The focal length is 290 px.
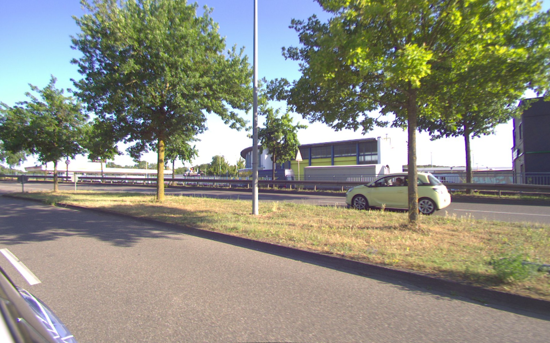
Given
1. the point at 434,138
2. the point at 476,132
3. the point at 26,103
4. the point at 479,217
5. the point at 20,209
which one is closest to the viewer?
the point at 479,217

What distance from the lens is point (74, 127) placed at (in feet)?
66.6

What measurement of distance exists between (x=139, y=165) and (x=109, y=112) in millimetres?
3464

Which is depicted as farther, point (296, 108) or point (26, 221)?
point (26, 221)

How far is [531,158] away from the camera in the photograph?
20.7 metres

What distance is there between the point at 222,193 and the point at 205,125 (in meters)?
10.6

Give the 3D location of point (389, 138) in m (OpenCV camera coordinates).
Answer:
(14.77, -3.83, 35.47)

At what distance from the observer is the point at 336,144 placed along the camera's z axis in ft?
112

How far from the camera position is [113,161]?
35.0m

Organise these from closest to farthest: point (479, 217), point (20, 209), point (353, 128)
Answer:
point (353, 128), point (479, 217), point (20, 209)

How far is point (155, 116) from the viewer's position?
1255 cm

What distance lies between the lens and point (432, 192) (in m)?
9.49

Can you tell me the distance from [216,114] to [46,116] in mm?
16195

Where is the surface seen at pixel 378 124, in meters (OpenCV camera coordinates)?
(2.72, -1.14, 7.22)

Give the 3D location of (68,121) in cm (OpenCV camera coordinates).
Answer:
(-1452, -341, 2054)

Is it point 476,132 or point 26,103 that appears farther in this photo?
point 26,103

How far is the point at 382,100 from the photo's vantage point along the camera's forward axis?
22.4 ft

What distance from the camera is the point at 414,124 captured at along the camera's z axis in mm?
6631

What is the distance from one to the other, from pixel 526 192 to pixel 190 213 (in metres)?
16.8

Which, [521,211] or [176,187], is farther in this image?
[176,187]

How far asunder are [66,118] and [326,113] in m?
21.0

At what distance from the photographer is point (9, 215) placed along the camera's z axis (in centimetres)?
1094

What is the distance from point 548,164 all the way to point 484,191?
57.2 feet
